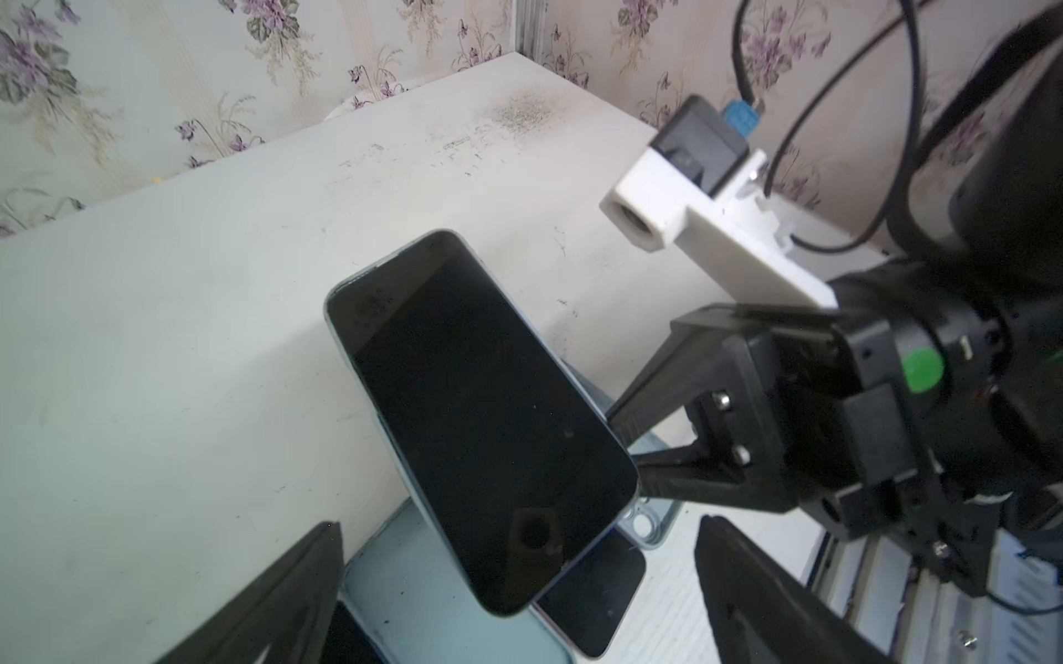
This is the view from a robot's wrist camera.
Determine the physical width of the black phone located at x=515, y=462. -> 73 mm
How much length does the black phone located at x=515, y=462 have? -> 139 mm
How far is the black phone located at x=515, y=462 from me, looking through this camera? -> 141 mm
